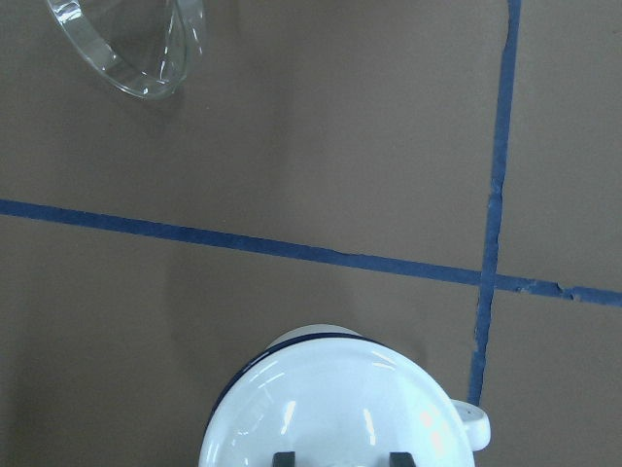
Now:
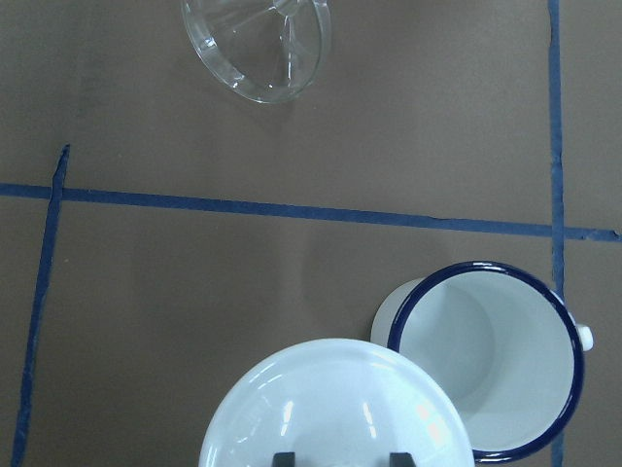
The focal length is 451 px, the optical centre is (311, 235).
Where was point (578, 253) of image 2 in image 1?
[510, 308]
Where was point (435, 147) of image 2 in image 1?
[350, 166]
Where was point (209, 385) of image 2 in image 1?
[52, 430]
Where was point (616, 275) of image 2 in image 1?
[553, 338]
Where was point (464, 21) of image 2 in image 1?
[402, 11]
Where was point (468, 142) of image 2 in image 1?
[391, 163]
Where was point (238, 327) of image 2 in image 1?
[91, 365]
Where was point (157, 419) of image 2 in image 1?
out of view
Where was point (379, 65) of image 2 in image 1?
[292, 60]
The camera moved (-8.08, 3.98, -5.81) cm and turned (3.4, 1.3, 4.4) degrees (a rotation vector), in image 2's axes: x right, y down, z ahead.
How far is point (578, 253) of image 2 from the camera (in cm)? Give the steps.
Match in image 1: (510, 308)
Lens distortion: small
With the camera's turn undone = (510, 308) rotated by (-3.4, -1.3, -4.4) degrees = (506, 320)
Disparity in x = 506 - 578 = -72 px
Pixels from centre = 506 - 311 = 195 px
Depth = (focal length * move right - pixels from centre * move ahead) / disparity = (451 * (-8.08) - 195 * (-5.81)) / (-72) = (-3644.08 - (-1132.95)) / (-72) = -2511.13 / (-72) = 34.9 cm
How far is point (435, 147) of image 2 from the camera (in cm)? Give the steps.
Match in image 1: (350, 166)
Lens distortion: small
With the camera's turn undone = (350, 166) rotated by (-3.4, -1.3, -4.4) degrees = (335, 191)
Disparity in x = 335 - 435 = -100 px
Pixels from centre = 335 - 311 = 24 px
Depth = (focal length * move right - pixels from centre * move ahead) / disparity = (451 * (-8.08) - 24 * (-5.81)) / (-100) = (-3644.08 - (-139.44)) / (-100) = -3504.64 / (-100) = 35.0 cm
